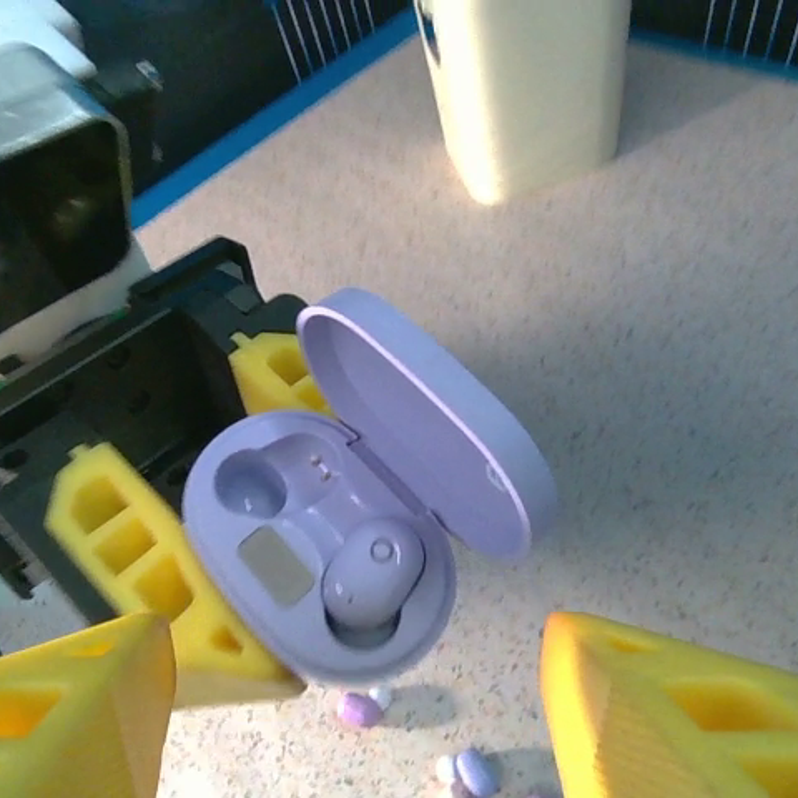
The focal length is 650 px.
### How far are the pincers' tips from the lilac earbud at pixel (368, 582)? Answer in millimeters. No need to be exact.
~25 mm.

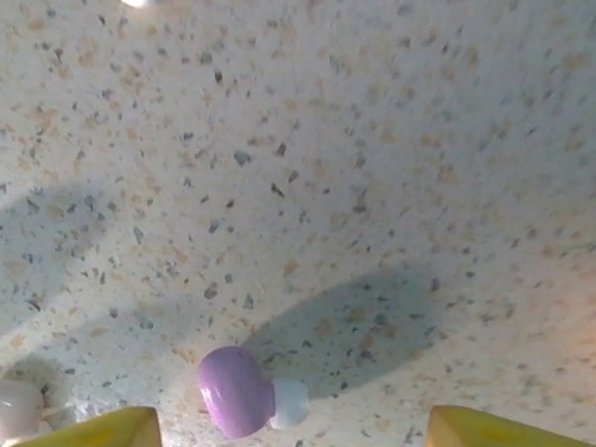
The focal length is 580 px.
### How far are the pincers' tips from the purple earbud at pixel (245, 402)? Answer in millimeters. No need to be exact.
~39 mm.

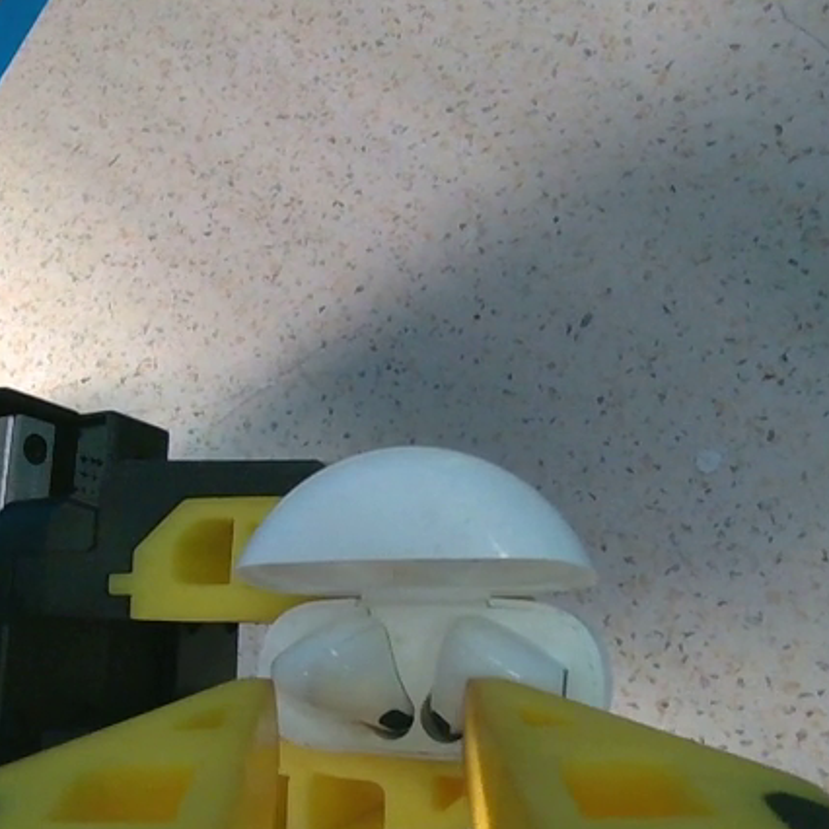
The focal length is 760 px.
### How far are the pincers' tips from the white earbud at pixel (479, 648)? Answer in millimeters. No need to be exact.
~16 mm.

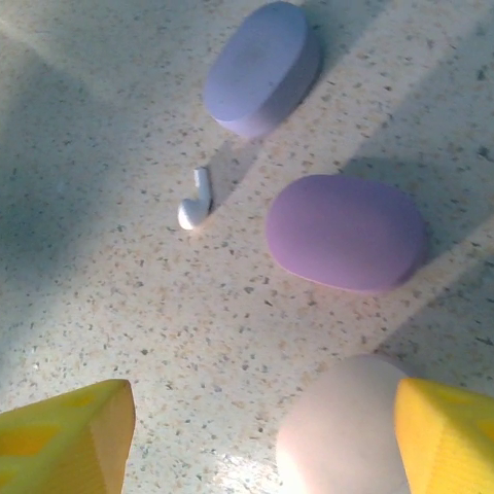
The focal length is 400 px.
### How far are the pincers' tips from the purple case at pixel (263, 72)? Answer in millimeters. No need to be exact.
~136 mm.

